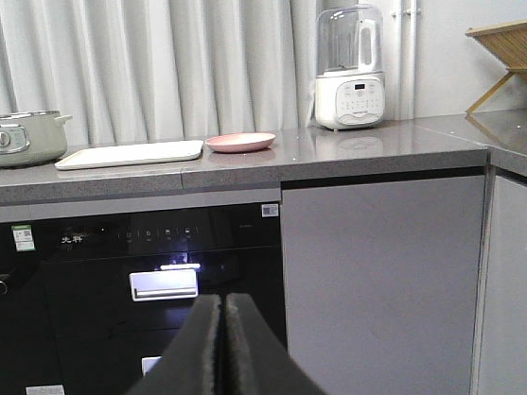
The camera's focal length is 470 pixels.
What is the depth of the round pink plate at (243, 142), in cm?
128.7
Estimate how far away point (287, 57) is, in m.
1.610
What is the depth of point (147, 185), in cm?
108.3
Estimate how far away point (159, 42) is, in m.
1.598
